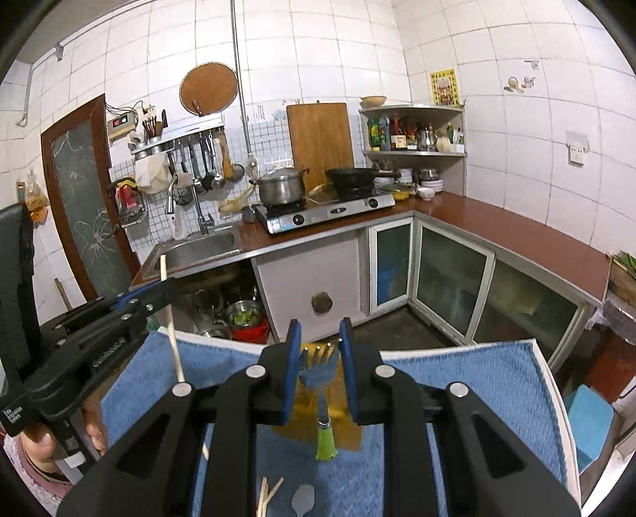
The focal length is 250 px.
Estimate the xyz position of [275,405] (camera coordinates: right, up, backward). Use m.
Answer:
(-0.013, -0.045, -0.066)

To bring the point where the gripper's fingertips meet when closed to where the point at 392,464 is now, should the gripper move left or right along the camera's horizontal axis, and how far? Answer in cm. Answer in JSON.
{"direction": "right", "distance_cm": 1.6}

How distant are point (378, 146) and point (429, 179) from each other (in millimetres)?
446

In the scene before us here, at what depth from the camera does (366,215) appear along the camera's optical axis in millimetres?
1255

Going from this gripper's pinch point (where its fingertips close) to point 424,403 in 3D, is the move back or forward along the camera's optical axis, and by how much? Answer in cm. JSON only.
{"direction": "back", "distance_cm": 6.6}

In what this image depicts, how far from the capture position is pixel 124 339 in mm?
95

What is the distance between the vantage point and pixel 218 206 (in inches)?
55.14

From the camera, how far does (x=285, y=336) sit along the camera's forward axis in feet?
4.413

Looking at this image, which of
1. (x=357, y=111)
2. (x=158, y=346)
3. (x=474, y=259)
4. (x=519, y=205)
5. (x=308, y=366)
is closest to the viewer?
(x=308, y=366)

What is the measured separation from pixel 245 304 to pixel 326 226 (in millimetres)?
654

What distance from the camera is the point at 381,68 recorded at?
1.411 meters

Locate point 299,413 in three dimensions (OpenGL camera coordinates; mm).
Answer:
(-24, -196, -271)

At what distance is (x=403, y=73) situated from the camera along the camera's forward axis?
4.861ft

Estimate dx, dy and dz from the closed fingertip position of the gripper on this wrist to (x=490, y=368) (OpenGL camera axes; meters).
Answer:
(0.358, -0.187, -0.255)

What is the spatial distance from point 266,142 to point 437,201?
1.155m

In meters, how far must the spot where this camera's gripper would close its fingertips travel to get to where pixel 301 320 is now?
1.277

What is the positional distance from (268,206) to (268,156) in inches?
16.66

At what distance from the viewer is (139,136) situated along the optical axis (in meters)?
0.978

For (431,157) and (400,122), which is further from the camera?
(431,157)

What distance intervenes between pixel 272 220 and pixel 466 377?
970 millimetres

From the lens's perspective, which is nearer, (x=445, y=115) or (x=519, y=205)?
(x=519, y=205)

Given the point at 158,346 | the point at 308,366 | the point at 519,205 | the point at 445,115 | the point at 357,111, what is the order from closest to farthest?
the point at 308,366 → the point at 158,346 → the point at 519,205 → the point at 445,115 → the point at 357,111

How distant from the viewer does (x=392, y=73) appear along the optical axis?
4.778ft

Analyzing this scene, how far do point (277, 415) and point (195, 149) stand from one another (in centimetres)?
151.5

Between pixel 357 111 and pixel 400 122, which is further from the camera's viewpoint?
pixel 357 111

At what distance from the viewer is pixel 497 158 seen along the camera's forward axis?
1.128m

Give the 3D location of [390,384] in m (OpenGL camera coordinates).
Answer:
(0.023, -0.039, -0.068)
